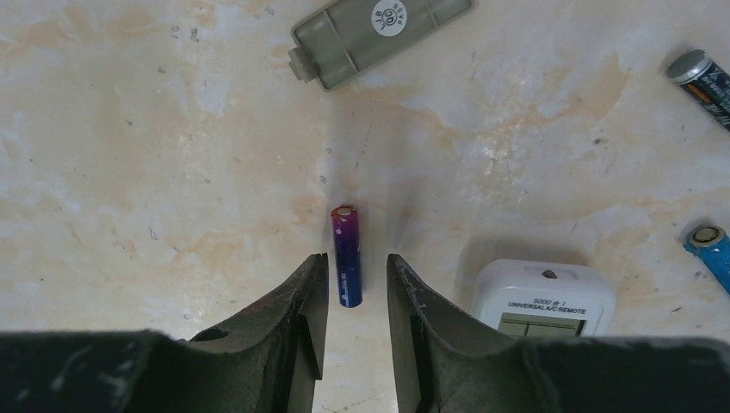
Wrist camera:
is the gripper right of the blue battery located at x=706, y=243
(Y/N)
N
